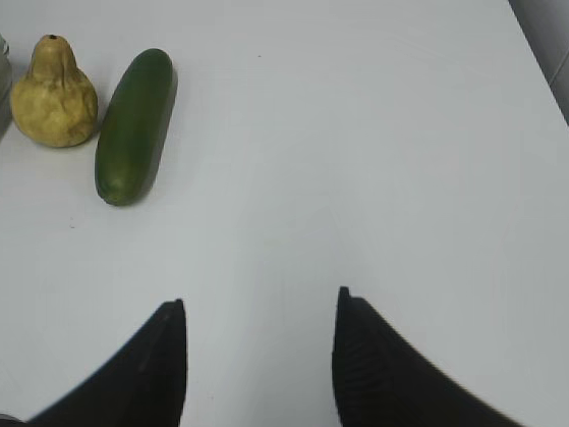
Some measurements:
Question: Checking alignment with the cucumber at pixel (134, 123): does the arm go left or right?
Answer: left

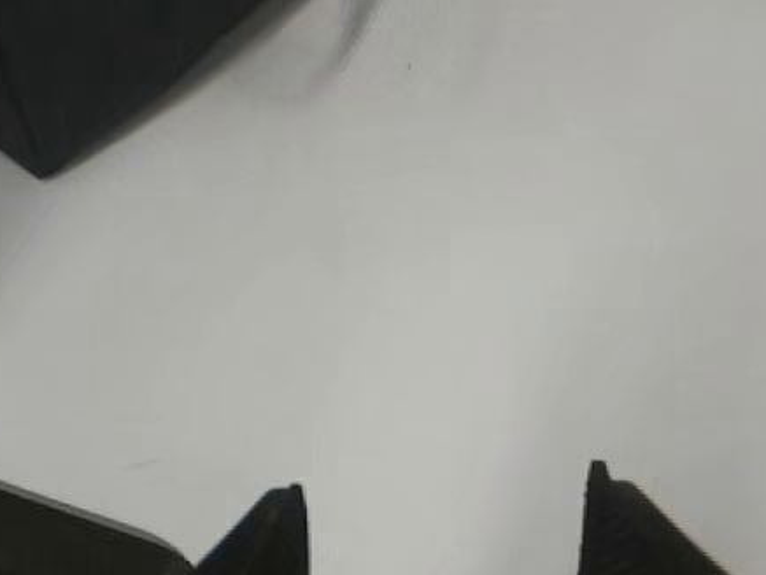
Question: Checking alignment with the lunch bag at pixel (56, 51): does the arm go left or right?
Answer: left

